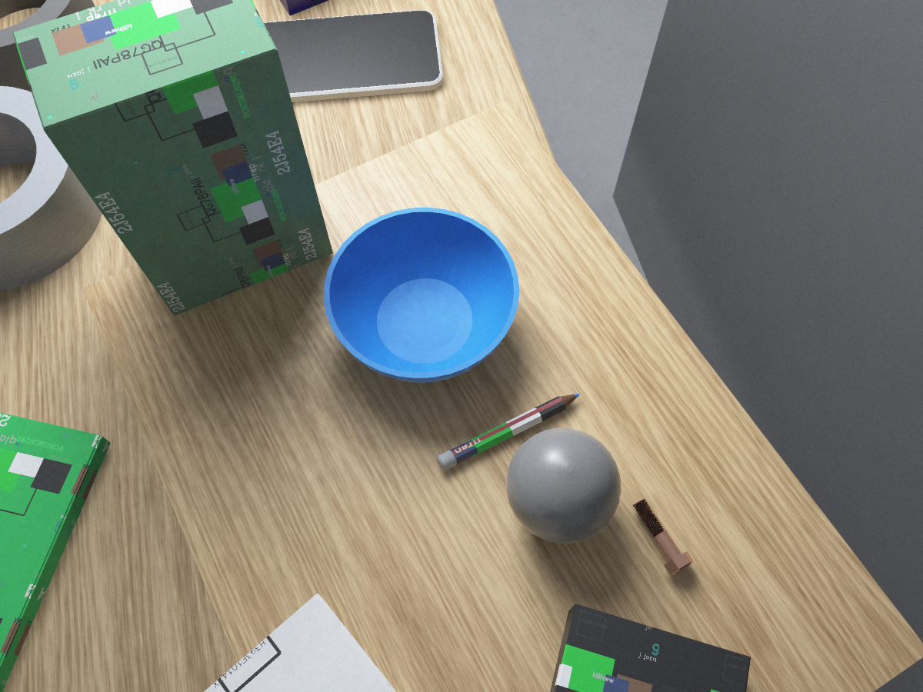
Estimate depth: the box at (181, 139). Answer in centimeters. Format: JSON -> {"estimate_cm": 36.0}
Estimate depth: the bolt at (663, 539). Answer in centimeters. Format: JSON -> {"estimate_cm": 40.5}
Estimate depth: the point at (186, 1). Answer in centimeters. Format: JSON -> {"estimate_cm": 35.4}
